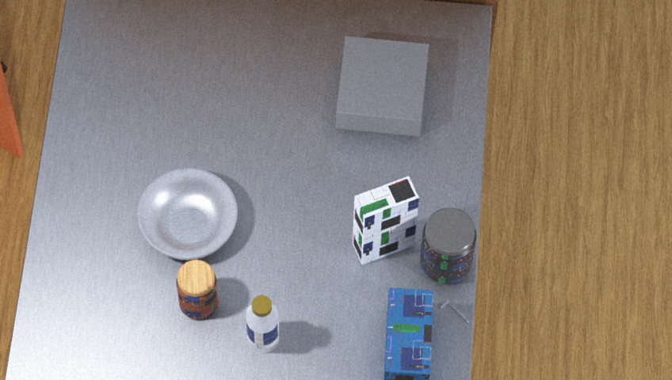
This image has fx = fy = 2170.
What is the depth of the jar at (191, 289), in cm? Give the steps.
Actual size: about 5.9 cm
Edge pixels: (177, 292), (216, 286)
Apparent size = sqrt((216 - 177)^2 + (292 - 286)^2) = 39 px
Depth = focal length * actual size / apparent size = 2170 * 5.9 / 39 = 328.3 cm
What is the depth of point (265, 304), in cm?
319.5
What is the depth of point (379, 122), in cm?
344.0
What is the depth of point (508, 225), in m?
4.320
